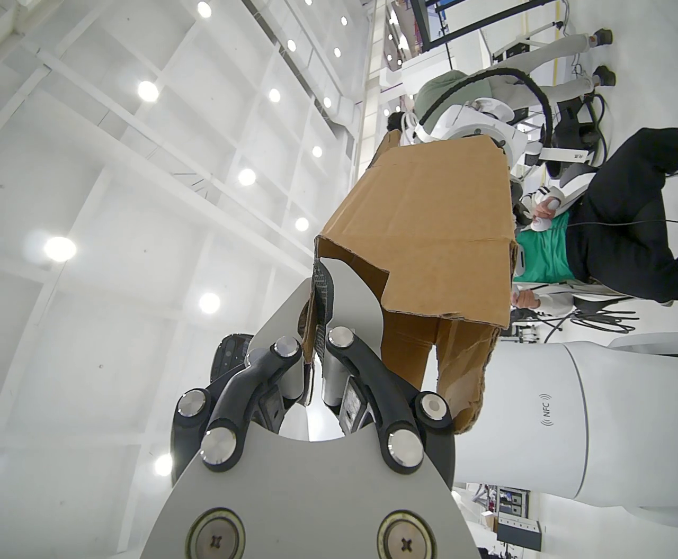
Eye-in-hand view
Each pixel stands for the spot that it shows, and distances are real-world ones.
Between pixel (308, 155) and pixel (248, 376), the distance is 15.2 feet.
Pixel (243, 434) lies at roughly 0.2 feet from the camera.
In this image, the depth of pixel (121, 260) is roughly 9.5 feet.
